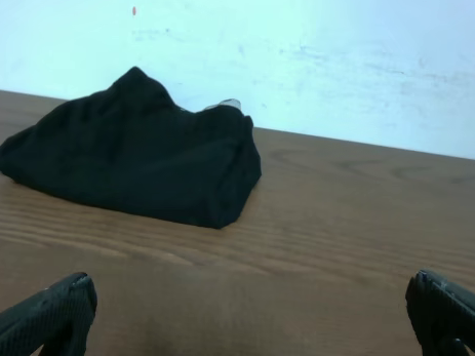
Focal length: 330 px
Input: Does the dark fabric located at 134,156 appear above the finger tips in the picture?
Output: yes
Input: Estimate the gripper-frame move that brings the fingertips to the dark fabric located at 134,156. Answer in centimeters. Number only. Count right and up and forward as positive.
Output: [-14.9, -9.5, 31.4]
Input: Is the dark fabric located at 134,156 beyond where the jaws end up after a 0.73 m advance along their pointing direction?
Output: no
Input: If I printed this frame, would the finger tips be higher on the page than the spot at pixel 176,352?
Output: yes
